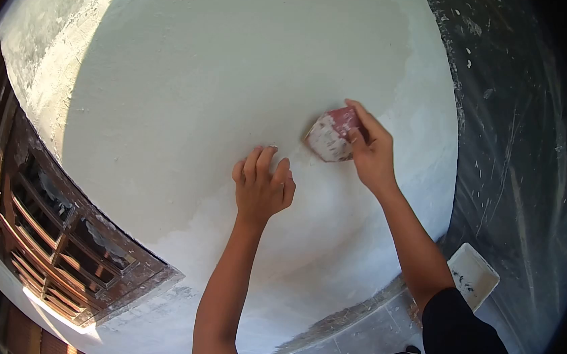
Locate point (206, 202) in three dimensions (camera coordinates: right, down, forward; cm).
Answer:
(-13.9, 4.5, 35.5)

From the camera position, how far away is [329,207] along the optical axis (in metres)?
0.447

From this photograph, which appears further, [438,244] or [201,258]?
[438,244]

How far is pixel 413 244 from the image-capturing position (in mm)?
263

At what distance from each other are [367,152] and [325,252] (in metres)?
0.345

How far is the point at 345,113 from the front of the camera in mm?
290

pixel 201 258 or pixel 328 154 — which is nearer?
pixel 328 154

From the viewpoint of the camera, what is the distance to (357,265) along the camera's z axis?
2.025ft

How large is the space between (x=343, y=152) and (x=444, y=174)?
0.498 meters

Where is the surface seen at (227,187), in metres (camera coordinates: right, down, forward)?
(-0.097, 0.017, 0.351)

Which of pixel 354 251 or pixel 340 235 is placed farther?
pixel 354 251

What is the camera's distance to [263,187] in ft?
1.060

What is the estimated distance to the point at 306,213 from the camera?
434mm

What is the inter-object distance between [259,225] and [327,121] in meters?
0.204

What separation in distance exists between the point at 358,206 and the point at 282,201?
225mm

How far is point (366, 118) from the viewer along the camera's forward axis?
0.273m

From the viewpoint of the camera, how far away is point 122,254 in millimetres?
386

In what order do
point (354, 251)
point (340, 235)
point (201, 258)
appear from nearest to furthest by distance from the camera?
point (201, 258) → point (340, 235) → point (354, 251)

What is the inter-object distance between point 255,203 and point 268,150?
91 millimetres

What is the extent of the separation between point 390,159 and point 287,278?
42.6 cm

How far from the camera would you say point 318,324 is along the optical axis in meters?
0.820

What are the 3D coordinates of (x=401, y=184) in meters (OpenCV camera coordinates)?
(0.315, 0.016, 0.488)

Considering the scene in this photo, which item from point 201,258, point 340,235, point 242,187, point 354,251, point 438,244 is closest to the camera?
point 242,187
